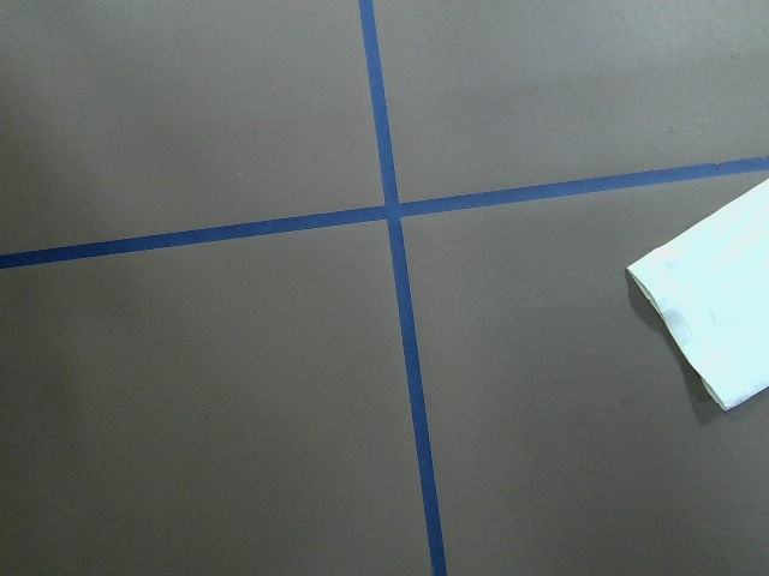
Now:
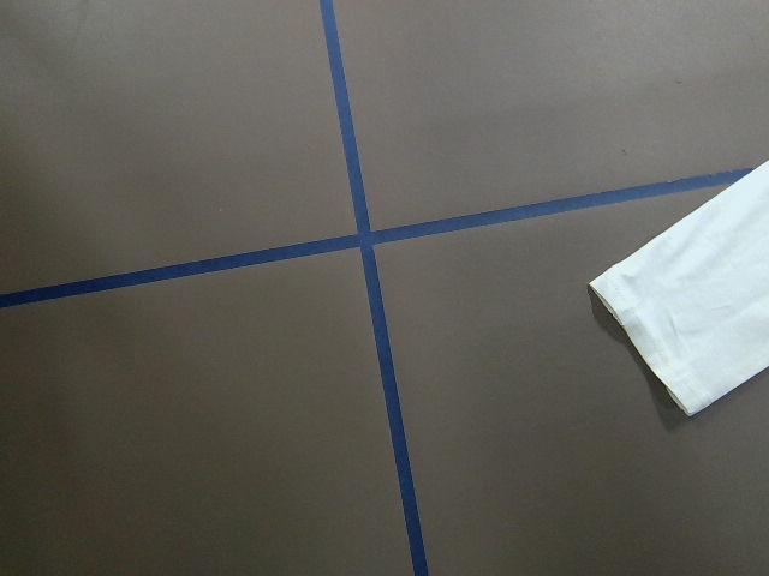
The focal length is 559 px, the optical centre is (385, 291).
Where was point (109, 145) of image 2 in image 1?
[122, 99]
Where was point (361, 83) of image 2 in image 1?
[394, 43]
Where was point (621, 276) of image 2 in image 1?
[662, 261]
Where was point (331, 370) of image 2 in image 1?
[351, 348]
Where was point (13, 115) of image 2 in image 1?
[20, 63]
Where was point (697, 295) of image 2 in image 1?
[740, 285]
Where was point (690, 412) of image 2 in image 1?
[726, 406]
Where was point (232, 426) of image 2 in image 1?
[246, 402]
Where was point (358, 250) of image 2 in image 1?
[385, 222]
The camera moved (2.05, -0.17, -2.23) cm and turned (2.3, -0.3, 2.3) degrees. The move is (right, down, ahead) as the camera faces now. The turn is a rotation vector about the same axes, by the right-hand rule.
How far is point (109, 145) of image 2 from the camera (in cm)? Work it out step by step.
In image 1: (122, 99)
Lens distortion: small
With the camera's turn undone = (122, 99) rotated by (-2.3, 0.3, -2.3) degrees = (122, 135)
Disparity in x = 122 − 109 = 13 px
Pixels from centre = 122 − 385 = -263 px
Depth = (focal length × move right − pixels from centre × move ahead) / disparity = (559 × 2.05 − (-263) × (-2.23)) / 13 = (1145.95 − 586.49) / 13 = 559.46 / 13 = 43.0 cm
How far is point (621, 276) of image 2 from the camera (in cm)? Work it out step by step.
In image 1: (662, 261)
Lens distortion: small
With the camera's turn undone = (662, 261) rotated by (-2.3, 0.3, -2.3) degrees = (664, 272)
Disparity in x = 664 − 621 = 43 px
Pixels from centre = 664 − 385 = 279 px
Depth = (focal length × move right − pixels from centre × move ahead) / disparity = (559 × 2.05 − 279 × (-2.23)) / 43 = (1145.95 − (-622.17)) / 43 = 1768.12 / 43 = 41.1 cm
